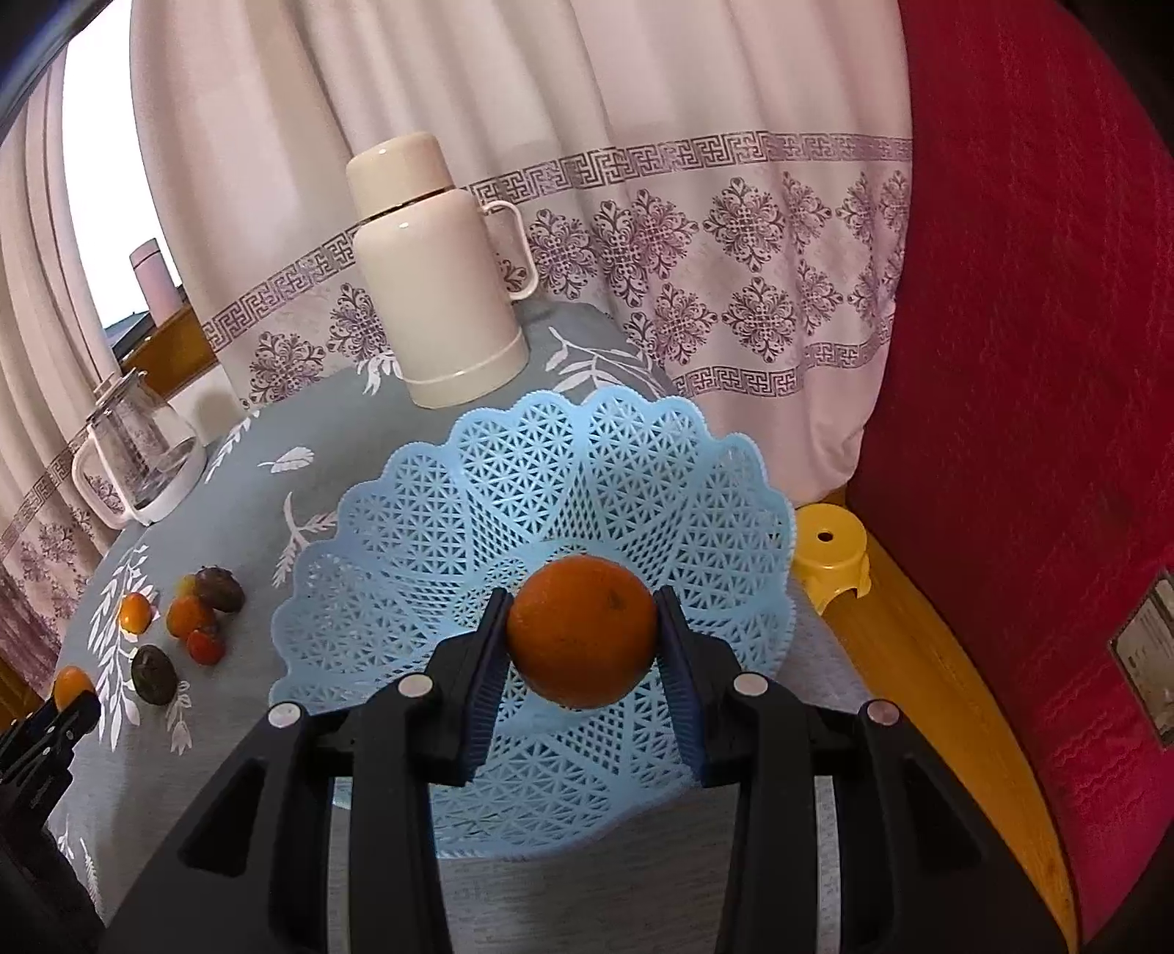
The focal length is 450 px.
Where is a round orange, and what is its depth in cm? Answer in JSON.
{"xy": [580, 627], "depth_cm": 9.9}
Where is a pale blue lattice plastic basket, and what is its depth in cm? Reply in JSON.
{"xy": [621, 478], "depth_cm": 22.4}
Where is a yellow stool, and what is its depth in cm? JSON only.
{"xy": [829, 564], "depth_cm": 81.2}
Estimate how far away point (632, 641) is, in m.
0.101
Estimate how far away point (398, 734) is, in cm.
6.1
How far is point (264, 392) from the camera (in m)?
0.550
